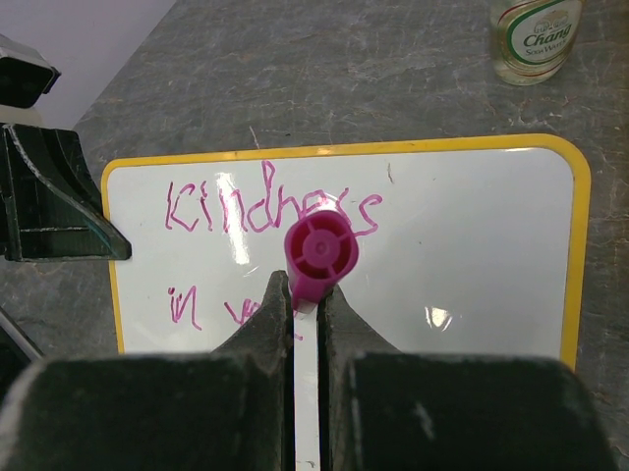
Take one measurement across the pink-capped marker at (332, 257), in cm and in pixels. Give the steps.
Actual span ≈ 1.4 cm
Edge pixels: (287, 263), (358, 254)
Span in pixels = √((358 - 287)² + (263 - 254)²) = 72 px
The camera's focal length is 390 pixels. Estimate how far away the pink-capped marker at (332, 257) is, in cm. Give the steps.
Depth = focal length × actual span / span in pixels = 390 × 1.4 / 72 = 7.6 cm
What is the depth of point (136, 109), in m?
0.570
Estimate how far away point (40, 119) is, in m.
0.306
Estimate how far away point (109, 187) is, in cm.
28.1
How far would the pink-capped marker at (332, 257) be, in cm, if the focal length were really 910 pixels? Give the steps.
Depth = focal length × actual span / span in pixels = 910 × 1.4 / 72 = 17.7 cm
